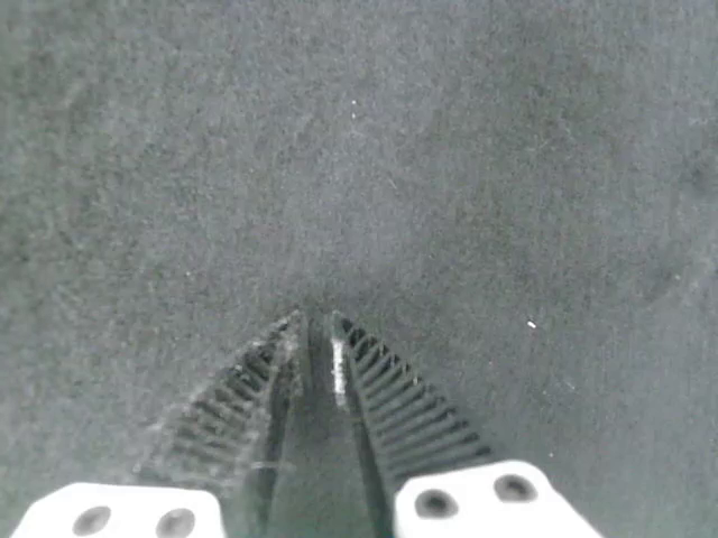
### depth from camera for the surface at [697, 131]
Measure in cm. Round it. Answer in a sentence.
From where the picture was taken, the surface at [697, 131] is about 15cm away.

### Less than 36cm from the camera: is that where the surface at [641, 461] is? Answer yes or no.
Yes

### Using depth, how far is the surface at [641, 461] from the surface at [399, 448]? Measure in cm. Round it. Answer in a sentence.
distance from the surface at [641, 461] to the surface at [399, 448] is roughly 10cm

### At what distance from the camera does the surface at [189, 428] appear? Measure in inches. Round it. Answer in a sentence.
The depth of the surface at [189, 428] is 4in.

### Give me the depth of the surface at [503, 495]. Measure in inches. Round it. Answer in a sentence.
The surface at [503, 495] has a depth from the camera of 3in.

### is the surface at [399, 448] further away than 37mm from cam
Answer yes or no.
Yes

